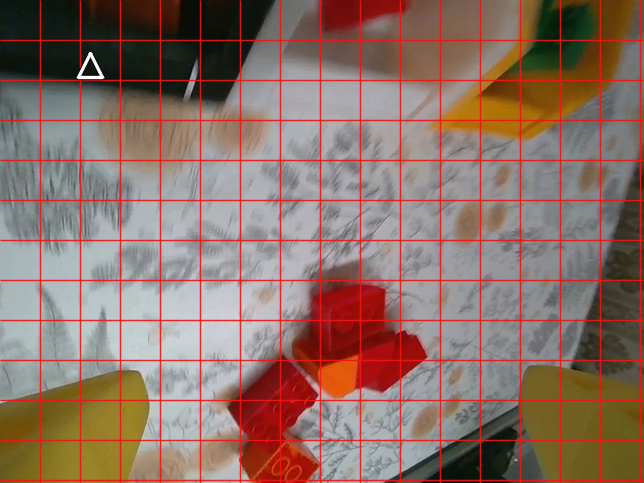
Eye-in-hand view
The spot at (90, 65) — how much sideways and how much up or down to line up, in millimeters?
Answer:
78 mm left and 68 mm up
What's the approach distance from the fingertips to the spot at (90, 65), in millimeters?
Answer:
68 mm
